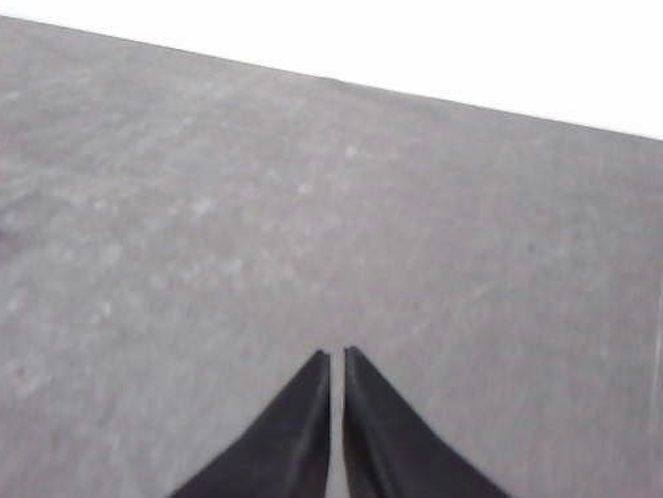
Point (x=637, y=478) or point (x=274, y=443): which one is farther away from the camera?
point (x=637, y=478)
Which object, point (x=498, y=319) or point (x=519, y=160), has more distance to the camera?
point (x=519, y=160)
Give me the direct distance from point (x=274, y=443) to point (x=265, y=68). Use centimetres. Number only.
70.3
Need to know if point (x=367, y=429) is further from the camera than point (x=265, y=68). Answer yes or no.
No
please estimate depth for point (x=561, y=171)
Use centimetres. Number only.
57.1
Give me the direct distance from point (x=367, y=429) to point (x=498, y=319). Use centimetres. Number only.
30.8
